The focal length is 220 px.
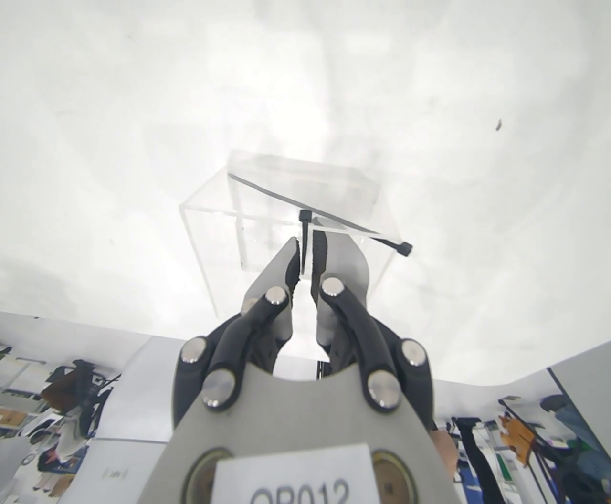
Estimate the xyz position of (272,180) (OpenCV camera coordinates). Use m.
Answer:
(-0.028, -0.031, 0.119)

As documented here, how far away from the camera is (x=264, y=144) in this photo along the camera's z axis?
0.107 metres

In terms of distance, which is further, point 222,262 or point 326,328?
point 222,262

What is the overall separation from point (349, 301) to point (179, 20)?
0.123 m

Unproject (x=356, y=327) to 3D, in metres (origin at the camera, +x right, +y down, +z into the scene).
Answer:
(0.012, 0.031, 0.072)

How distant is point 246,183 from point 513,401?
3.670 meters

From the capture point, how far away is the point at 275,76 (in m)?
0.088

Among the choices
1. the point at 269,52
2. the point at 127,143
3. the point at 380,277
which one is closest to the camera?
the point at 269,52

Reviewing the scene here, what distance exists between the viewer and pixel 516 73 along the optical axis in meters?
0.079

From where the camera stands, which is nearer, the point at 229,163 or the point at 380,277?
the point at 229,163

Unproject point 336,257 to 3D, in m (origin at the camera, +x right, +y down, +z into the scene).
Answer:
(0.007, 0.010, 0.101)

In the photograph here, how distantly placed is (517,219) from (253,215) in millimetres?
154

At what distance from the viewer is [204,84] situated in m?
0.092

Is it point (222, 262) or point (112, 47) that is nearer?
point (112, 47)

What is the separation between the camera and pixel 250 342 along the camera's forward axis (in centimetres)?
6.9

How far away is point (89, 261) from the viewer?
19.6 cm

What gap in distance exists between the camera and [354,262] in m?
0.100

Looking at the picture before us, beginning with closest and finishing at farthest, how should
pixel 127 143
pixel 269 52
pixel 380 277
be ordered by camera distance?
pixel 269 52
pixel 127 143
pixel 380 277

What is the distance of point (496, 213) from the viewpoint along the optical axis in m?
0.116

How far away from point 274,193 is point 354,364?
0.095m

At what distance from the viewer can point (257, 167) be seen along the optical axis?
0.377 feet

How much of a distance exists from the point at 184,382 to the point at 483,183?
147mm
